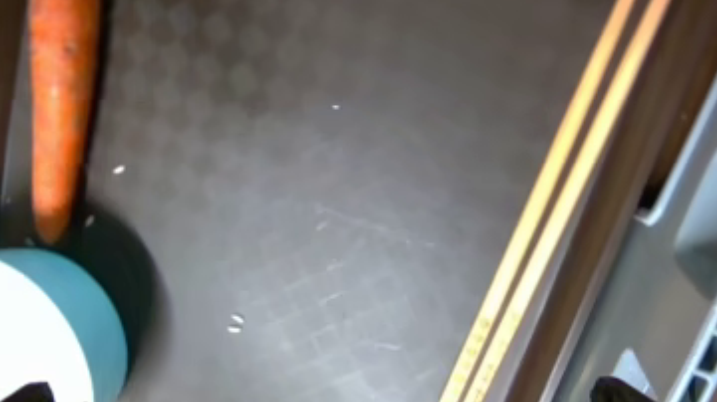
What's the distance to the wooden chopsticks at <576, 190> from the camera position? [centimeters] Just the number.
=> 25.7
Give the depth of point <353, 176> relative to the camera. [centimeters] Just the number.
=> 28.1
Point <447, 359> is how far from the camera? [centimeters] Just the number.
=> 28.9
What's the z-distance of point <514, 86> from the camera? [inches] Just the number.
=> 10.1
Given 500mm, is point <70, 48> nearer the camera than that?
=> Yes
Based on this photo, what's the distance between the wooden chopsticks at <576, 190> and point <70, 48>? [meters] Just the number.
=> 0.223
